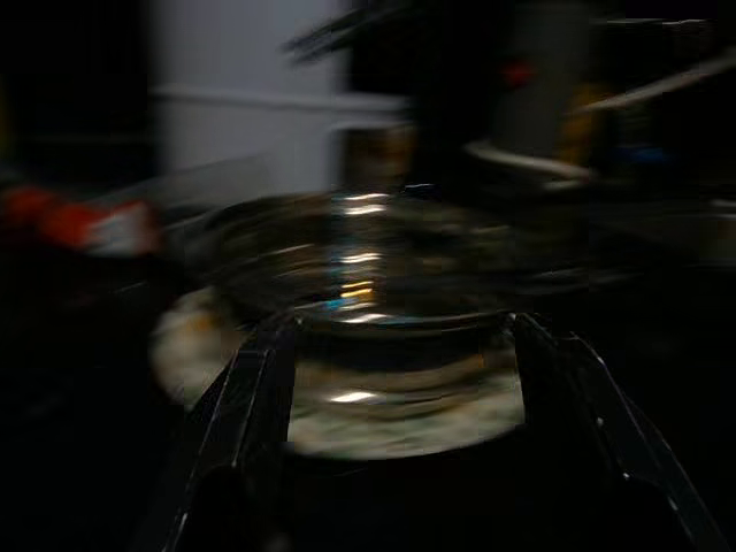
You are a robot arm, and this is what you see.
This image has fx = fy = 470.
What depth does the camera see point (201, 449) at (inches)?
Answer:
The z-distance from the camera to point (201, 449) is 2.6 inches.
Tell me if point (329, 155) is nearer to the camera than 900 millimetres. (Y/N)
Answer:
Y
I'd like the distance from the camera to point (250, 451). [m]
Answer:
From the viewpoint of this photo, point (250, 451) is 0.068 metres away.
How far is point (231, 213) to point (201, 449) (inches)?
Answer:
Going straight from point (231, 213) to point (201, 449) covers 7.7 inches.
